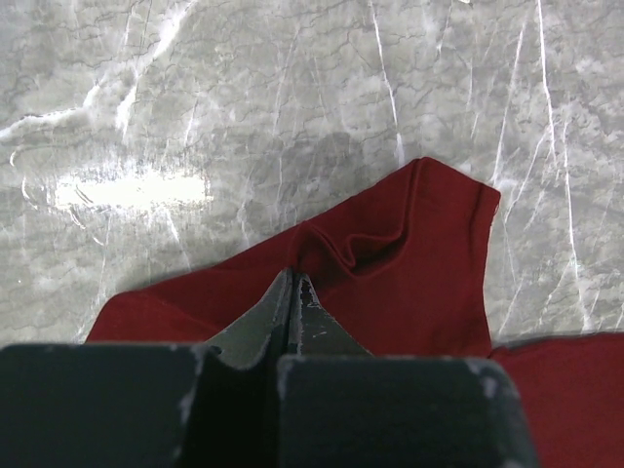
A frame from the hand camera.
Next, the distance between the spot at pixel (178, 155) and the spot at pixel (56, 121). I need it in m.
0.057 m
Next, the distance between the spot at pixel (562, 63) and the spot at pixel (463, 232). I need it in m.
0.116 m
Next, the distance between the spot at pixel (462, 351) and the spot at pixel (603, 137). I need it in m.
0.158 m
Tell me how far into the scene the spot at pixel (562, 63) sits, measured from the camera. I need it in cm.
22.2 cm
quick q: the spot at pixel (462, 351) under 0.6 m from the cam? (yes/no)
Yes
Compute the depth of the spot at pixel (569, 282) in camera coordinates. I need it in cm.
24.2 cm
